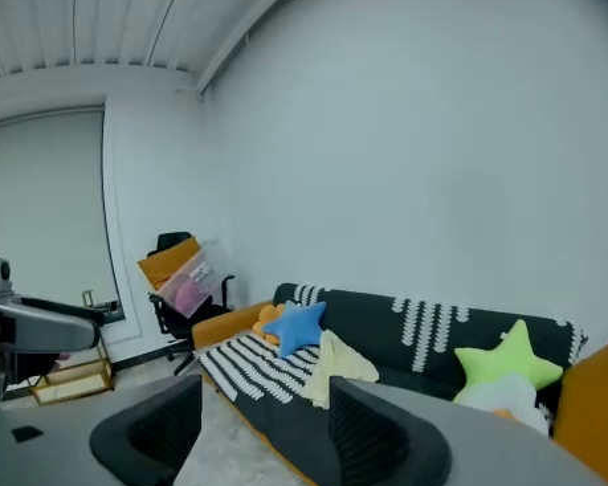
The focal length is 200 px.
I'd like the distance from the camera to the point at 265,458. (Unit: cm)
55.8
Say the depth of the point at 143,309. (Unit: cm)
127.6
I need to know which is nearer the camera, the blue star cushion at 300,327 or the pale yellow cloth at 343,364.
pale yellow cloth
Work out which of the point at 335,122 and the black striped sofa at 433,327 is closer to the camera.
black striped sofa at 433,327
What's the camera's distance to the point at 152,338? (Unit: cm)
129.4
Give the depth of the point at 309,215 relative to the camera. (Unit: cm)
118.0
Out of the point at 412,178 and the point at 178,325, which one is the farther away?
point at 178,325
